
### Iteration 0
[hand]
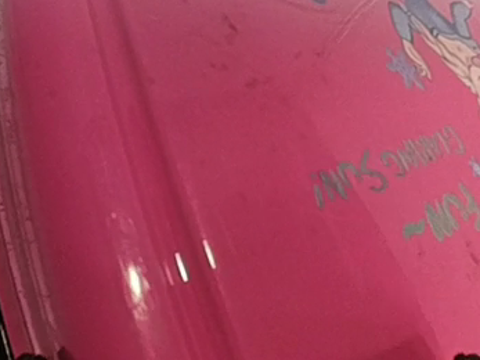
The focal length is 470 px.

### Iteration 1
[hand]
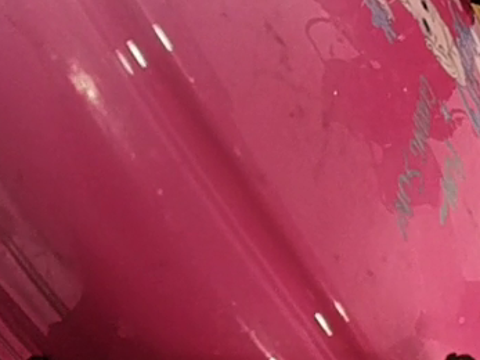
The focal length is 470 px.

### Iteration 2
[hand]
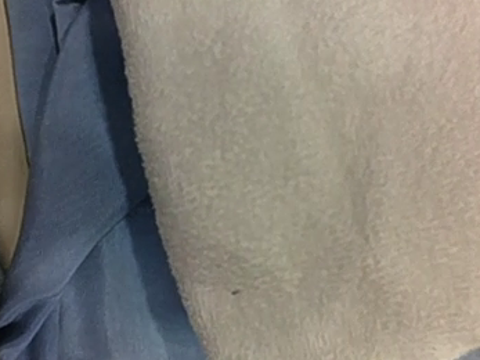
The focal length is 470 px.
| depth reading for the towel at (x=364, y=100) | 4.7 inches |
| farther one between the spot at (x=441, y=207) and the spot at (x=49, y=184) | The spot at (x=49, y=184) |
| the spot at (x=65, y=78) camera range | 5.9 inches |
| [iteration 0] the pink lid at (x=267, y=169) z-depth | 4.2 inches |
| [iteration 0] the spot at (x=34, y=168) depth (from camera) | 3.8 inches |
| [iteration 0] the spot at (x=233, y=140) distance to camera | 4.2 inches |
